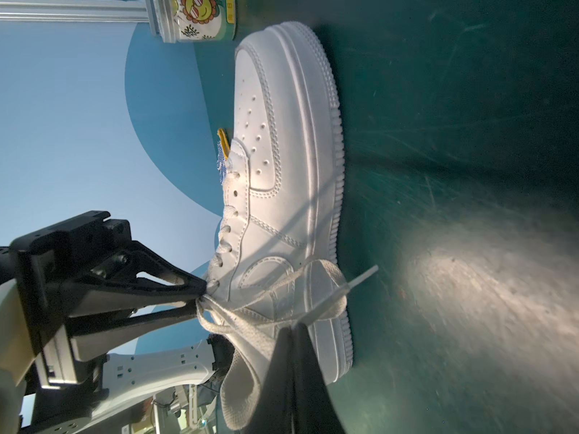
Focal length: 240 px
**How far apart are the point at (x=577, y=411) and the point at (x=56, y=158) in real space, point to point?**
89.7 centimetres

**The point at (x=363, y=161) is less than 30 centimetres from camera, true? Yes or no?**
yes

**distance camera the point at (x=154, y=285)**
16.3 centimetres

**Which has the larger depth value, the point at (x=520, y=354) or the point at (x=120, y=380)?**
the point at (x=120, y=380)

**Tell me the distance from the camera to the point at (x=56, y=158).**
61.8 centimetres

